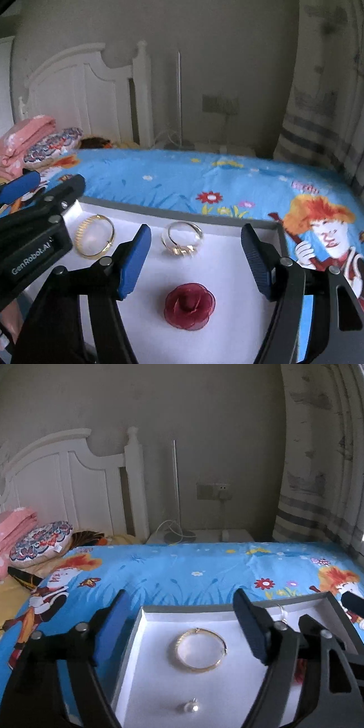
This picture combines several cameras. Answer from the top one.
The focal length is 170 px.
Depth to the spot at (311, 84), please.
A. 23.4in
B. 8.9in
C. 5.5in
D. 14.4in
D.

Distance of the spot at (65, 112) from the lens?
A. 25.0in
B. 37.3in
B.

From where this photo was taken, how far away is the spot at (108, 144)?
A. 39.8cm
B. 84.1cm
B.

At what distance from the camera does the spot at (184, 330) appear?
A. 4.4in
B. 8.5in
A.

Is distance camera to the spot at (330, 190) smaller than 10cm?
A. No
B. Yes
A.

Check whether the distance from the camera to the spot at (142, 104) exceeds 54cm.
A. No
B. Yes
B.

